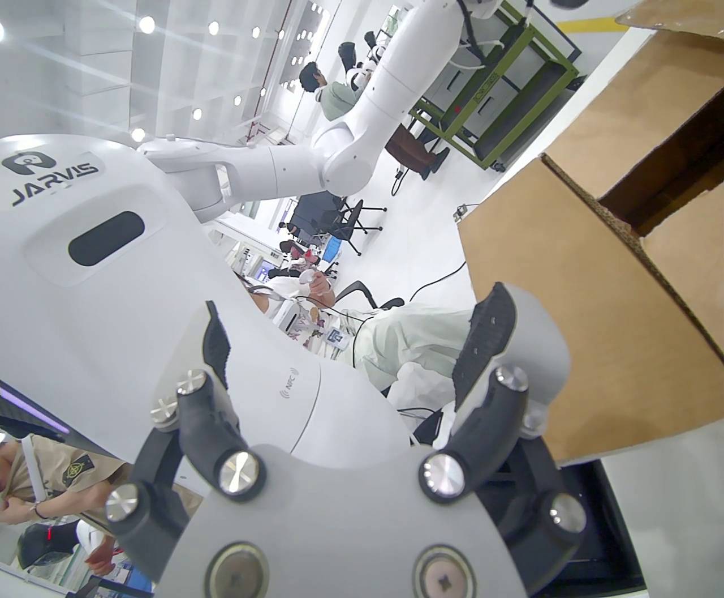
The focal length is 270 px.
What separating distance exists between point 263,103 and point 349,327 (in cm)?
564.5

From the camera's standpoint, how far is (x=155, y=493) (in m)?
0.063

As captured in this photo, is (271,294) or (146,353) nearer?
(146,353)

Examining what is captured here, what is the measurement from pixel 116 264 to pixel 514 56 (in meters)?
1.864

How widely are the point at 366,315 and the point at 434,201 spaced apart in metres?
1.884

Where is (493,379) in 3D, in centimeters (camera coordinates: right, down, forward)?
(3.9, 2.4, 7.1)

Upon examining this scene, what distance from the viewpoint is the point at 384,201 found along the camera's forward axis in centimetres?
403.1

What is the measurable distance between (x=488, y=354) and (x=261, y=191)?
0.484 metres

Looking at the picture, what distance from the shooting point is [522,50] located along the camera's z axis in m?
1.213

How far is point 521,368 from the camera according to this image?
0.074 m

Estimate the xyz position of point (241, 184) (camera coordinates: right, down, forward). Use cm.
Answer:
(-18.1, -17.7, 45.3)

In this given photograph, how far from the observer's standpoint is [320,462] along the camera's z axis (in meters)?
0.293

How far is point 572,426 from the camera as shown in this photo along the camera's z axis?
153 mm

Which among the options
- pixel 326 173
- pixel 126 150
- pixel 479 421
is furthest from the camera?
pixel 326 173

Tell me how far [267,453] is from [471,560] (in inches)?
1.78

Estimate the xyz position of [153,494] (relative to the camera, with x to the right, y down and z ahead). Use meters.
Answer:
(-0.047, 0.049, 0.062)

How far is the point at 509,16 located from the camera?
121.8cm

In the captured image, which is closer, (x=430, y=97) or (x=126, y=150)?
(x=126, y=150)

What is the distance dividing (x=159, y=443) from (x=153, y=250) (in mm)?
235

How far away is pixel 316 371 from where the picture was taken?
35.2 cm

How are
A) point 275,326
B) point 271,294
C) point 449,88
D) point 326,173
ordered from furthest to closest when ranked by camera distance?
point 449,88
point 271,294
point 326,173
point 275,326

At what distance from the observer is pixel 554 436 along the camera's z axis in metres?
0.159

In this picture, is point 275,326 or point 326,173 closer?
point 275,326
